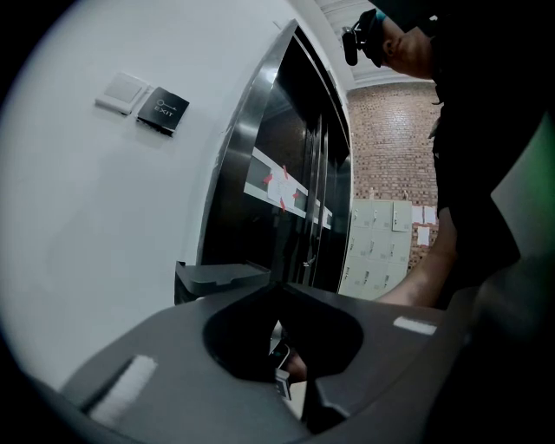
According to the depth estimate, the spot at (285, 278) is 65.8 cm from the camera.
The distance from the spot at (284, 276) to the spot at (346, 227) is 112.0 cm.
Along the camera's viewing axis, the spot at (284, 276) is 64.8 cm out.
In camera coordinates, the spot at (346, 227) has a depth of 143.2 cm.
